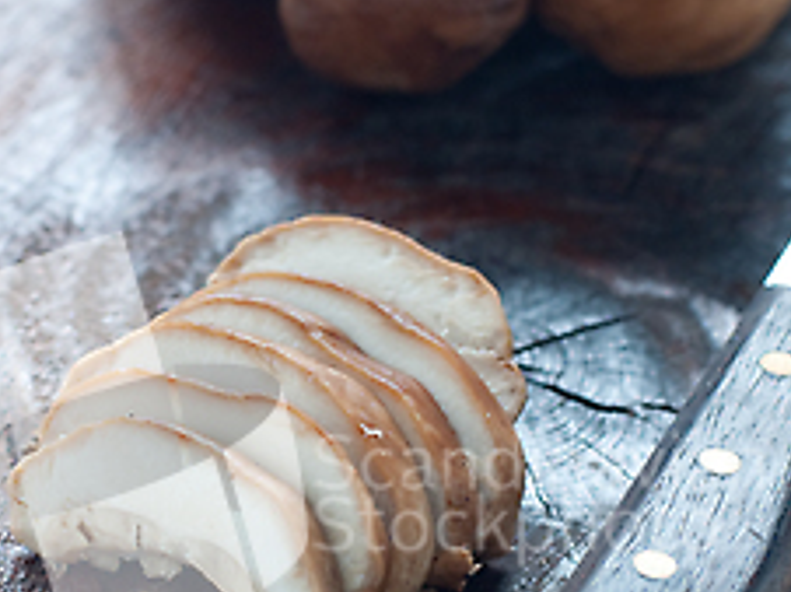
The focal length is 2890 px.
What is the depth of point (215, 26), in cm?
53.0
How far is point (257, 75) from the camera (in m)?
0.514
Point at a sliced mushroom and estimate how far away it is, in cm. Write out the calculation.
Location: (313, 401)
Edge pixels: (155, 324), (432, 520)
Size in the image = sqrt((432 - 155)^2 + (520 - 324)^2) = 339 px
Real size ≈ 4.5 cm
Distance from the camera = focal length * real size / size in the image = 2890 * 4.5 / 339 = 38.4 cm
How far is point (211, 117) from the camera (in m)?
0.502
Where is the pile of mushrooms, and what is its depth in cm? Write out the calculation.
Location: (292, 443)
Edge pixels: (19, 537), (516, 366)
Size in the image = sqrt((516 - 19)^2 + (537 - 366)^2) = 526 px
Real size ≈ 7.0 cm
Distance from the camera = focal length * real size / size in the image = 2890 * 7.0 / 526 = 38.5 cm
